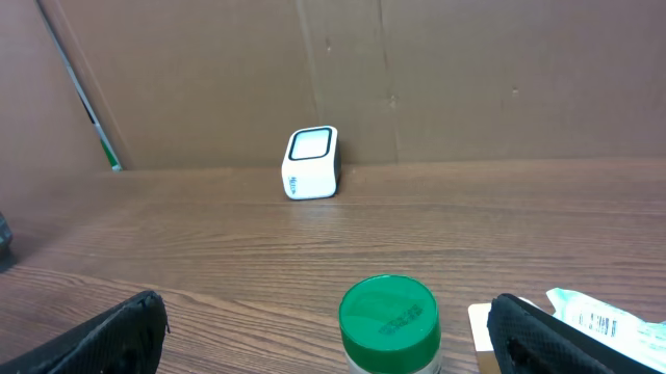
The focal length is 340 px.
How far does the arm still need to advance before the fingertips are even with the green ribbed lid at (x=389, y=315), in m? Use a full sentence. Along where the gripper points, the separation between its tips and the green ribbed lid at (x=389, y=315) is 0.092 m.
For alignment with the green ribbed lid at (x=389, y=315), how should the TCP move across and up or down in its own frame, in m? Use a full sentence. The sideways and vertical offset from the gripper's axis to the green ribbed lid at (x=389, y=315) is 0.038 m right and 0.095 m down.
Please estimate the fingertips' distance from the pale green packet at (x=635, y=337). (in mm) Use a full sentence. The gap from the gripper tips to the pale green packet at (x=635, y=337) is around 226 mm.
